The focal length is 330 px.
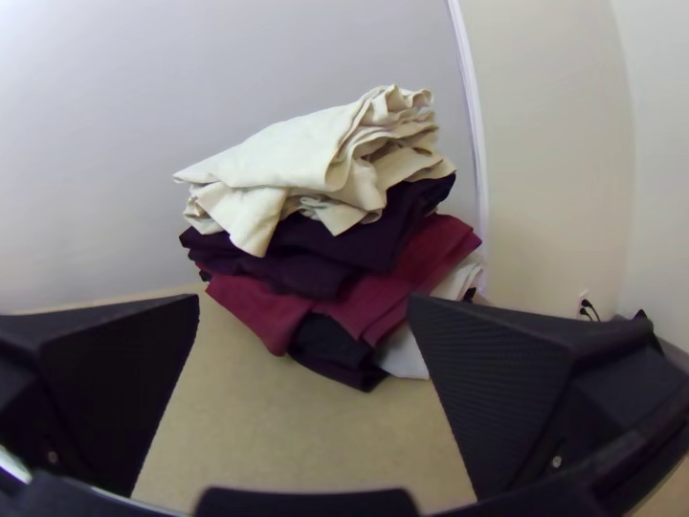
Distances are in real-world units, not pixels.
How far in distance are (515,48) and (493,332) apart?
86.5cm

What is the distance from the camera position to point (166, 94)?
1.573 feet

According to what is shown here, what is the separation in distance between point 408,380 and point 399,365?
19 mm

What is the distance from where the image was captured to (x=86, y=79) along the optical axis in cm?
41.3

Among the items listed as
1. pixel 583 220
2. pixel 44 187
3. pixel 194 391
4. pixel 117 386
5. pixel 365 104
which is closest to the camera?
pixel 117 386

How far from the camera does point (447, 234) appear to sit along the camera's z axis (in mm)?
297

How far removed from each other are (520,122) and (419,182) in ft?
1.997

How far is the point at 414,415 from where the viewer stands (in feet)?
0.760

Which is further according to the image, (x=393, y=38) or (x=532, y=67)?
(x=532, y=67)

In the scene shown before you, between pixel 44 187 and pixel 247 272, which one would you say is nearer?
pixel 247 272

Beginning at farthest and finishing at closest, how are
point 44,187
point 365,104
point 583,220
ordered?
1. point 583,220
2. point 44,187
3. point 365,104

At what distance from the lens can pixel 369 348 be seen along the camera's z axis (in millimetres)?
257

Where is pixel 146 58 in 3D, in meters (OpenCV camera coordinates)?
(-0.360, -0.363, 0.442)

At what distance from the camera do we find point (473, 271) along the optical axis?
1.001ft

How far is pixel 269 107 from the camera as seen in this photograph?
0.544 meters

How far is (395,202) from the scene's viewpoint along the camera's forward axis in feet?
0.838

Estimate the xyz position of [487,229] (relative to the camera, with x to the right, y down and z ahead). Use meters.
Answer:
(0.353, -0.063, 0.753)

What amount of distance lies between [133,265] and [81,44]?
0.476 metres

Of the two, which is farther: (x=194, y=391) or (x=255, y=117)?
(x=255, y=117)

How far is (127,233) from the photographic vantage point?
537 millimetres

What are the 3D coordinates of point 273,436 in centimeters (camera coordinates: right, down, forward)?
(-5.2, 14.2, 22.8)

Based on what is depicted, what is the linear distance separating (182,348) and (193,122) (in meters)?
0.555

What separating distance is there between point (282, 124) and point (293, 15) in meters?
0.341
